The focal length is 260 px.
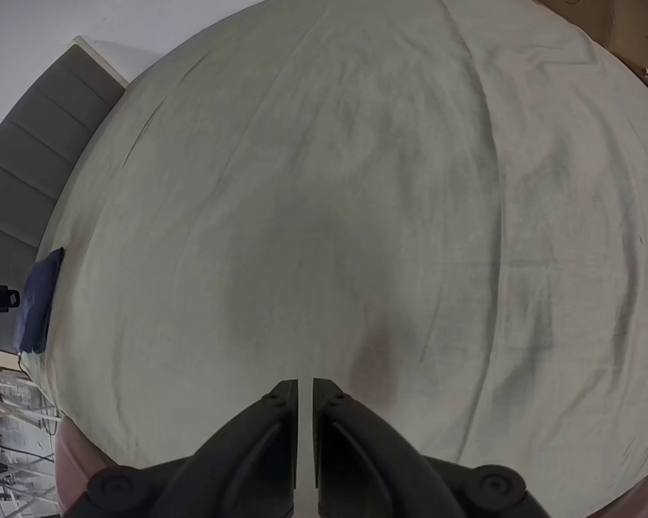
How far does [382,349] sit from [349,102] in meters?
0.203

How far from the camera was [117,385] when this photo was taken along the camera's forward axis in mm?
171

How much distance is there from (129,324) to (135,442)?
0.112 metres

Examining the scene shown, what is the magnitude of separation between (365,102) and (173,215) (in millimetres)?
206

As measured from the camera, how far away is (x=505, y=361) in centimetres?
10.8

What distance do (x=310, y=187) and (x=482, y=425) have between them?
184 millimetres

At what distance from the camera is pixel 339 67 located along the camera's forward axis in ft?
0.775

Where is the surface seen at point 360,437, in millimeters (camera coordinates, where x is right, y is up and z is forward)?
(12, -52, 64)

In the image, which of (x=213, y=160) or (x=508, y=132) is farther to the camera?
(x=213, y=160)

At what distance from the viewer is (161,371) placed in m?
0.163

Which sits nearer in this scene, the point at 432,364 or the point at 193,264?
the point at 432,364

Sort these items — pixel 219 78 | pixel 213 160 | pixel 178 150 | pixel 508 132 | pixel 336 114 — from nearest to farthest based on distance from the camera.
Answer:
pixel 508 132, pixel 336 114, pixel 213 160, pixel 178 150, pixel 219 78

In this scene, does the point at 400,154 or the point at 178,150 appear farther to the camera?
the point at 178,150

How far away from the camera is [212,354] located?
0.512ft

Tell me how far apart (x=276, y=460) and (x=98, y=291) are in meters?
0.295

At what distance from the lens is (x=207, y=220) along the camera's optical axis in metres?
0.202

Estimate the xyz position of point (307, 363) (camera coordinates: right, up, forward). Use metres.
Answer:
(-0.009, -0.059, 0.138)

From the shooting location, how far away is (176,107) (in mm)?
331

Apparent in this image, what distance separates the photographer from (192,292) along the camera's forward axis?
0.588 ft

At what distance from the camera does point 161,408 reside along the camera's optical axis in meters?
0.151

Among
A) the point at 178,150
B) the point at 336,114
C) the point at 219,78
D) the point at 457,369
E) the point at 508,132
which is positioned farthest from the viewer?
the point at 219,78

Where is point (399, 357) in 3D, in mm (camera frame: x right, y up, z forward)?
(40, -51, 126)

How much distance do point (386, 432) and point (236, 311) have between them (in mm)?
126
